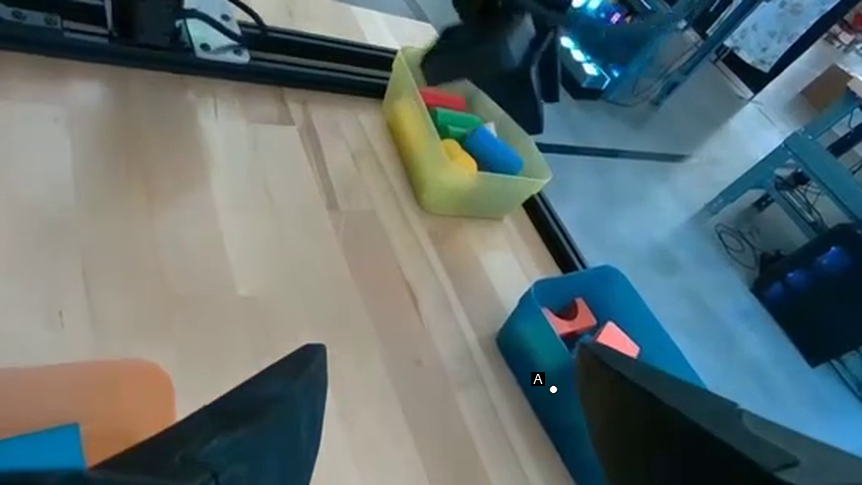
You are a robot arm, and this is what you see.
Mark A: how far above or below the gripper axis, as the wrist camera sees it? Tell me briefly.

Target offset 16.1 centimeters down.

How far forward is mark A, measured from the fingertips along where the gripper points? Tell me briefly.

Around 24.8 centimeters forward.

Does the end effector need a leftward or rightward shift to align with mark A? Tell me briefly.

I'd say right.

